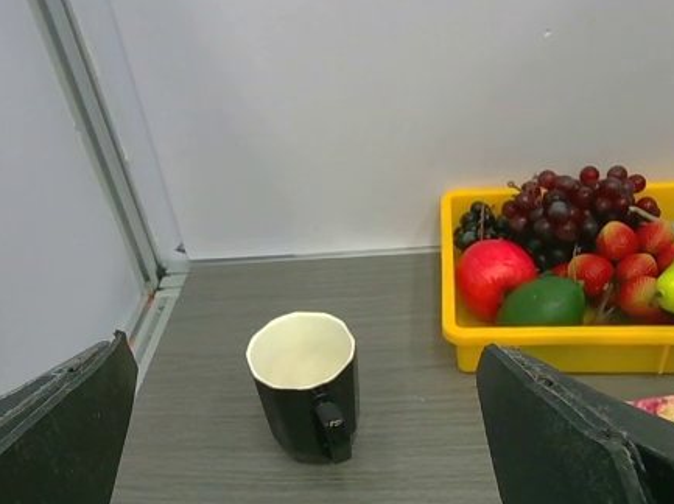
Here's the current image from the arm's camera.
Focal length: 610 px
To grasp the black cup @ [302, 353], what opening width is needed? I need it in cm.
7.6 cm
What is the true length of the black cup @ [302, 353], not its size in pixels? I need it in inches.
4.7 in
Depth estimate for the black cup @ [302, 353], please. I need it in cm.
50.6 cm
